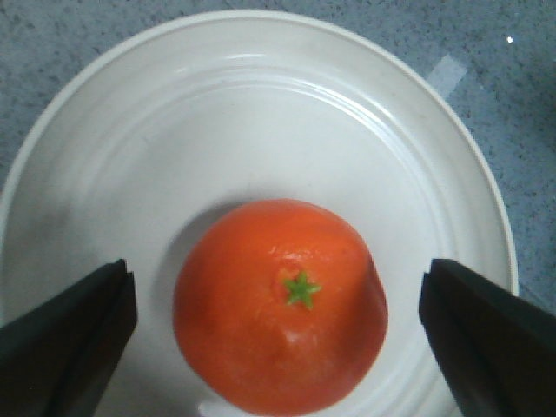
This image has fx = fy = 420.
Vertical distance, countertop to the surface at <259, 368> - 6 cm
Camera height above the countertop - 18 cm
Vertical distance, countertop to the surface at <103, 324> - 8 cm
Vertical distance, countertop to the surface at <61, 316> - 9 cm
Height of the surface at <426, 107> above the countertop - 2 cm
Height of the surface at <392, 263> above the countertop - 0 cm
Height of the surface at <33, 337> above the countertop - 10 cm
